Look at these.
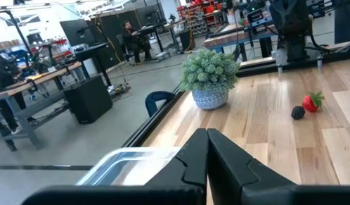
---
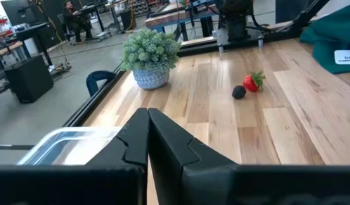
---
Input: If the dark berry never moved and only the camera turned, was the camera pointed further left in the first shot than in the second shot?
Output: Yes
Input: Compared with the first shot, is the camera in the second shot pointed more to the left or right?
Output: Right
